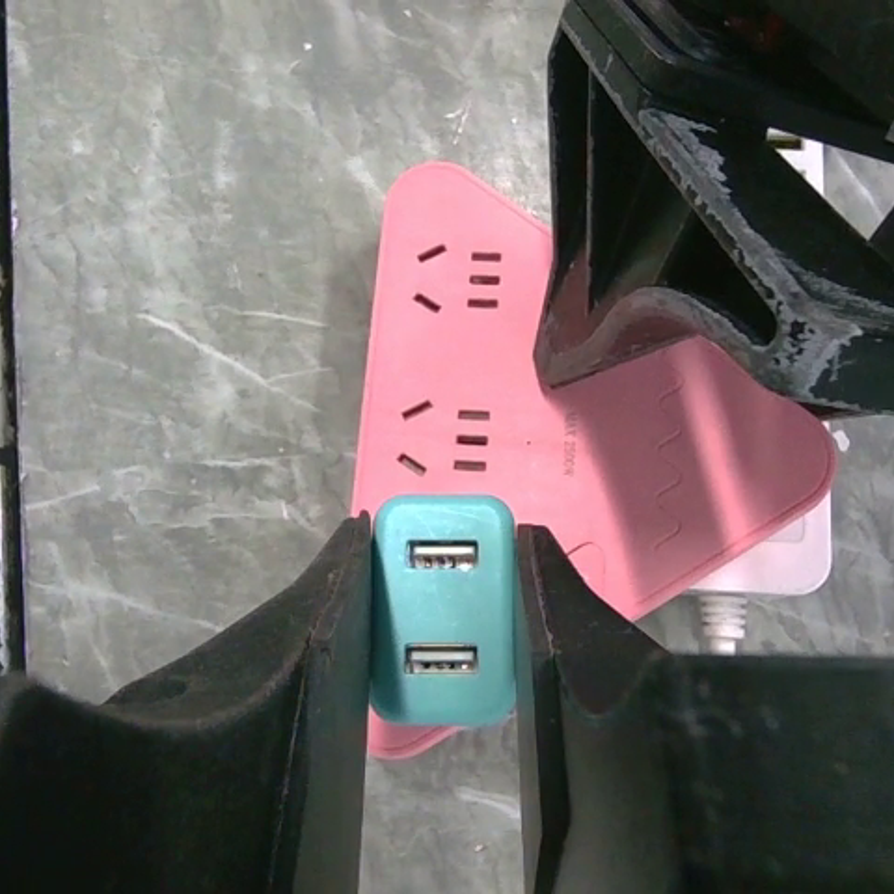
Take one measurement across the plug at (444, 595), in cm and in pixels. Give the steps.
Actual size ≈ 3.8 cm
Edge pixels: (442, 723), (446, 496)
Size in the image = √((446 - 442)² + (723 - 496)²) = 227 px
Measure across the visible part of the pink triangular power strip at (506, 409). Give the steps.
Actual size ≈ 10.6 cm
Edge pixels: (372, 314), (724, 562)
Size in the image = √((724 - 372)² + (562 - 314)²) = 431 px
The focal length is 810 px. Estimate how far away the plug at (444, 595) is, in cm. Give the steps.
Distance = focal length × actual size / size in the image = 810 × 3.8 / 227 = 13.6 cm
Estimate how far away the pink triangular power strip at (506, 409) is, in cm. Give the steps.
Distance = focal length × actual size / size in the image = 810 × 10.6 / 431 = 19.9 cm
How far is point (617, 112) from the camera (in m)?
0.140
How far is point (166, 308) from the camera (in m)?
0.218
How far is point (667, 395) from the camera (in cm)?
19.8
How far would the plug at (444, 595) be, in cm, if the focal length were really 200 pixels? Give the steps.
Distance = focal length × actual size / size in the image = 200 × 3.8 / 227 = 3.3 cm
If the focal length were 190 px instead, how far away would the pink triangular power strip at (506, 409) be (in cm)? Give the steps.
Distance = focal length × actual size / size in the image = 190 × 10.6 / 431 = 4.7 cm
